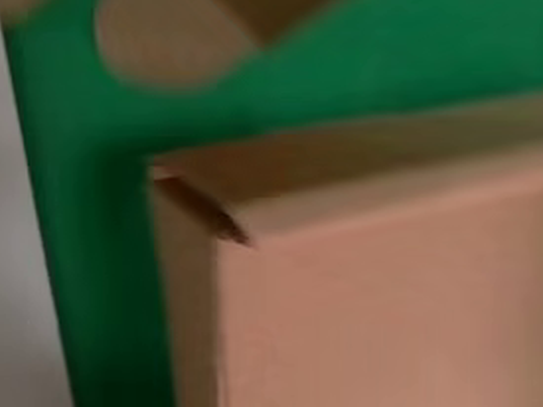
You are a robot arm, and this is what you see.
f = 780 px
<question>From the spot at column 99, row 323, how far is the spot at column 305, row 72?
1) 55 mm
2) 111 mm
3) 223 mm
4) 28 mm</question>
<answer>2</answer>
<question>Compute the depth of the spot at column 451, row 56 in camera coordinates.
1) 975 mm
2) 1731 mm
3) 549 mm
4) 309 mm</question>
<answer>4</answer>
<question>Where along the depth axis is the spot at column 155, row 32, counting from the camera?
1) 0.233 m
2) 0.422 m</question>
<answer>1</answer>
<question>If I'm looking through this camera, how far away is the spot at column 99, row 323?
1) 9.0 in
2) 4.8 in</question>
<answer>1</answer>
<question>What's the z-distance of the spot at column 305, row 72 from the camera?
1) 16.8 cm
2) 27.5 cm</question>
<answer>2</answer>
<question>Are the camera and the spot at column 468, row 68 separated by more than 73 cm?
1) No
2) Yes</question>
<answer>1</answer>
